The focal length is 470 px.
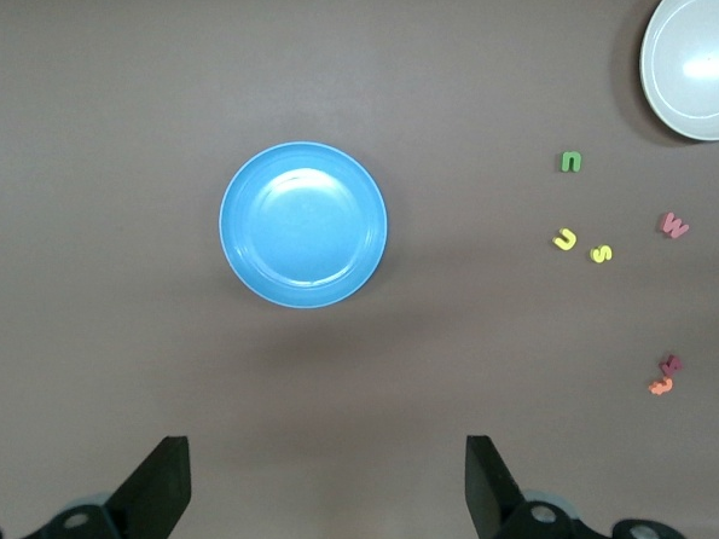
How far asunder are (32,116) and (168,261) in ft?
0.73

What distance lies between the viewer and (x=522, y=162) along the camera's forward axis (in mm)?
580

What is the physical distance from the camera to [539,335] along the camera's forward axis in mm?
628

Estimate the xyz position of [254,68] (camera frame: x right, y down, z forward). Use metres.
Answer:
(-0.122, -0.233, 0.538)

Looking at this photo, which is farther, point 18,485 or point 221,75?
point 18,485

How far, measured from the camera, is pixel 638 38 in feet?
1.83

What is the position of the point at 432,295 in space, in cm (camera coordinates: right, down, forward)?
(9.3, 3.3, 60.6)

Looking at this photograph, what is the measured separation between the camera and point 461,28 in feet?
1.78

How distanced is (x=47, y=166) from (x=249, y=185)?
0.783 feet

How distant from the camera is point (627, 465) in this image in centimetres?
67.8

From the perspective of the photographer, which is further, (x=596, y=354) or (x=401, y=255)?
(x=596, y=354)

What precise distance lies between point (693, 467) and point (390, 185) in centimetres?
61.1

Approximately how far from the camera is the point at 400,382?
628mm

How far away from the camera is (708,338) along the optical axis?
25.43 inches

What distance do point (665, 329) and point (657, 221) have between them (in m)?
0.15

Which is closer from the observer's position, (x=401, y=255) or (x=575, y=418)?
(x=401, y=255)

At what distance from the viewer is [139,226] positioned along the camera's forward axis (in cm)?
56.6

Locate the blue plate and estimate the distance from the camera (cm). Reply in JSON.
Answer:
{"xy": [303, 224], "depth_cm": 57.1}
